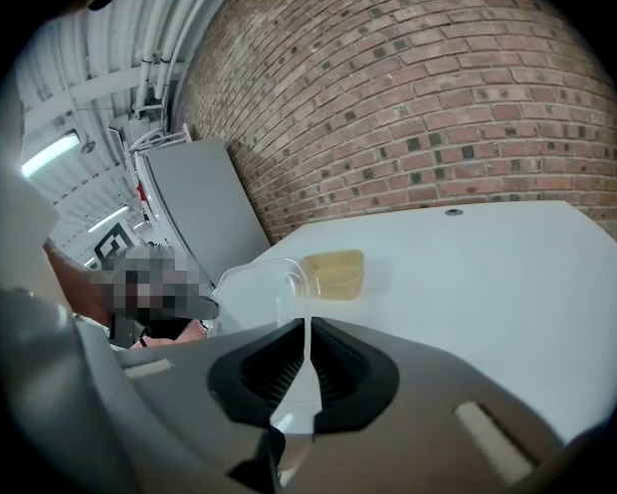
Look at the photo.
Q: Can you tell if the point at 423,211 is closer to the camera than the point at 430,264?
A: No
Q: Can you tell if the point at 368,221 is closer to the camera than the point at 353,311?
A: No
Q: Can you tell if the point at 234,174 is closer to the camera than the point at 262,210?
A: Yes
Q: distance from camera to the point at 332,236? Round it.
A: 57 cm
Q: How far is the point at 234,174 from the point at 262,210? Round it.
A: 31 cm
